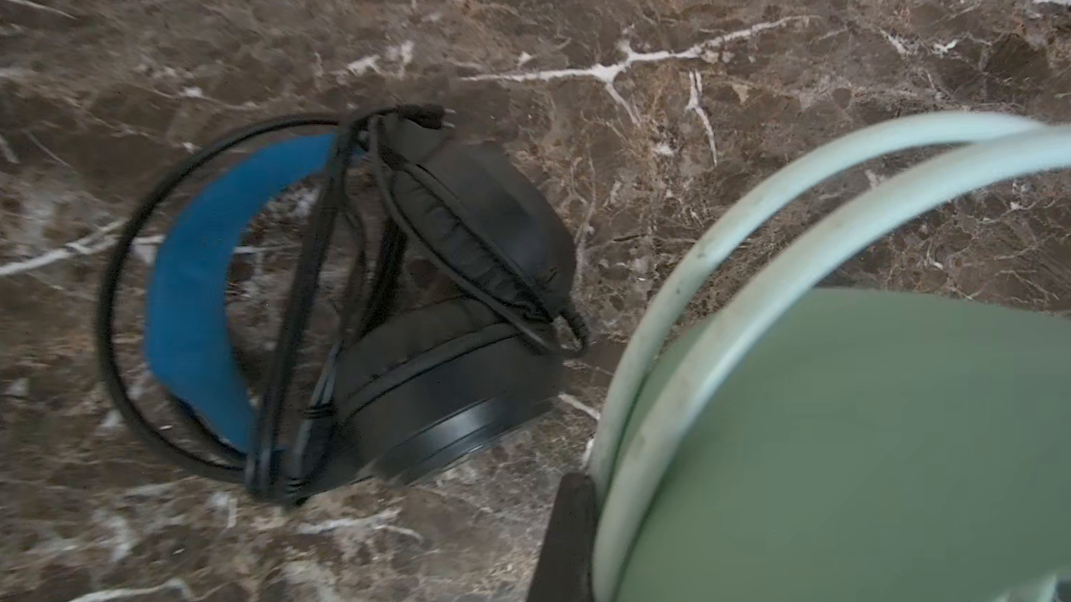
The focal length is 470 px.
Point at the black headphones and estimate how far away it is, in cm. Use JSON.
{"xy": [435, 378], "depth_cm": 17.8}
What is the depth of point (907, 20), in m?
0.404
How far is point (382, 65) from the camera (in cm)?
31.0
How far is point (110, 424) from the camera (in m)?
0.237
